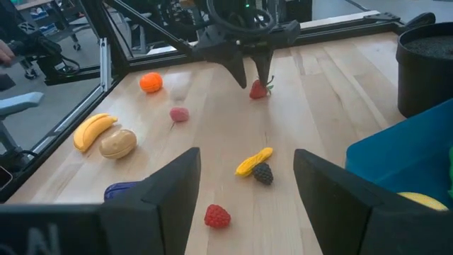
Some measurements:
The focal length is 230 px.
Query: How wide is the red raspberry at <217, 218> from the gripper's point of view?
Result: About 0.026 meters.
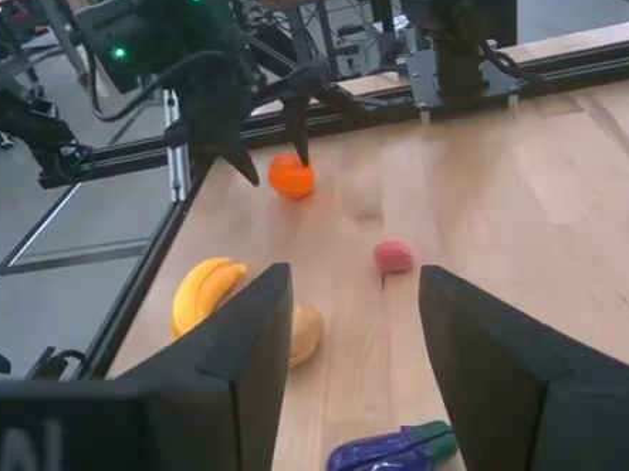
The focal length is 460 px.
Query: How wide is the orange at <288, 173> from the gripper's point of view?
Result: About 0.049 meters.
